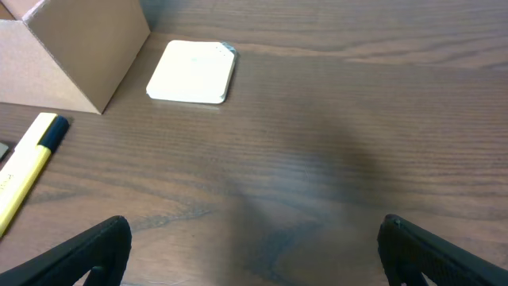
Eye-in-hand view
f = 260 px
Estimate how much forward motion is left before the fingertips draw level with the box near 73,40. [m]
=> 0.152 m
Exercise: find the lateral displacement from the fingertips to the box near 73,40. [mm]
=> 147 mm to the left
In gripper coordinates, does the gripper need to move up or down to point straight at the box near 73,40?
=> up
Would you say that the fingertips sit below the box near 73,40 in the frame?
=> yes
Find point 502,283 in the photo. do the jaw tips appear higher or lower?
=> higher
